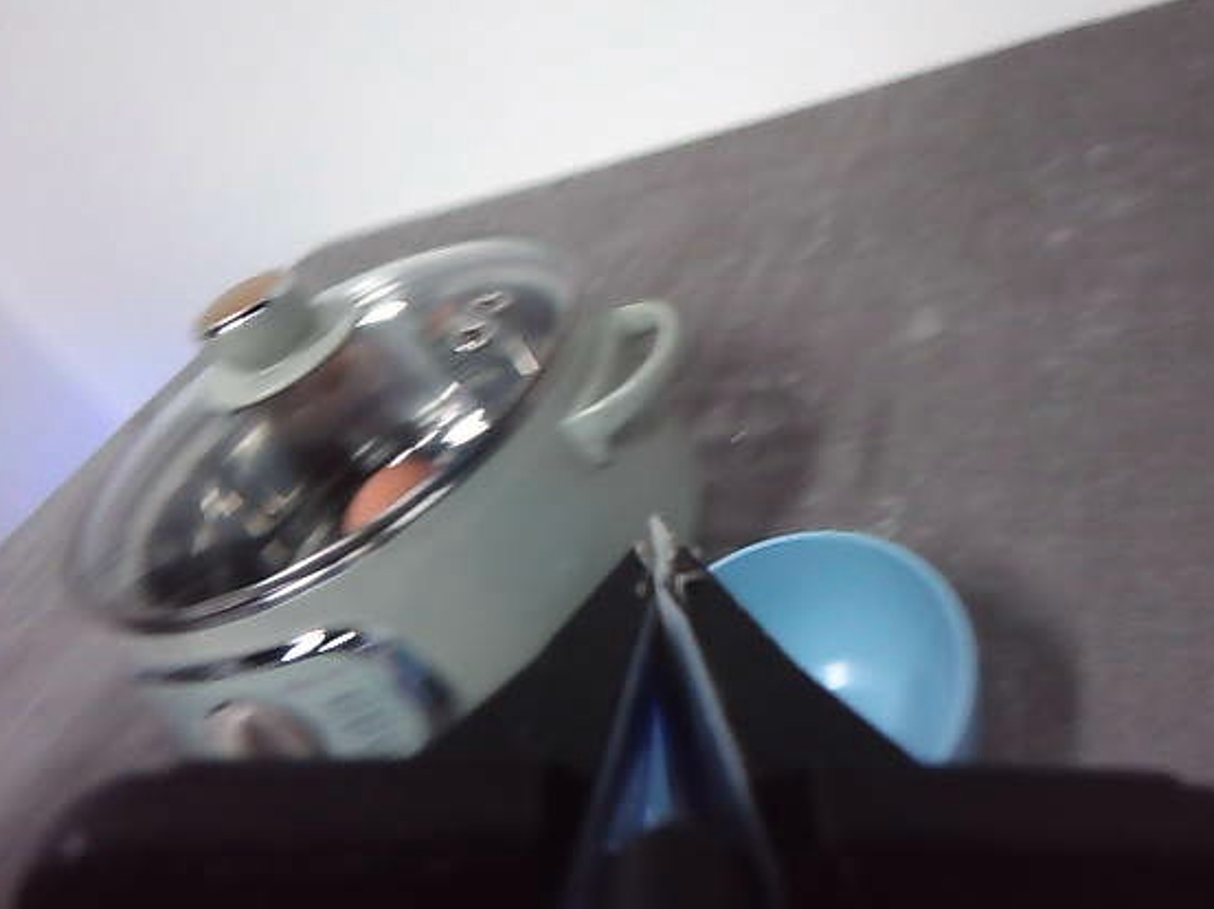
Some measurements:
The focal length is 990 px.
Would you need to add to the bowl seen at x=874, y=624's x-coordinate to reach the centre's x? No.
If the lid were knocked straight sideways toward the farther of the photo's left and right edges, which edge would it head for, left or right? Right.
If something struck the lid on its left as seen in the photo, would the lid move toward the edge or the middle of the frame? The middle.
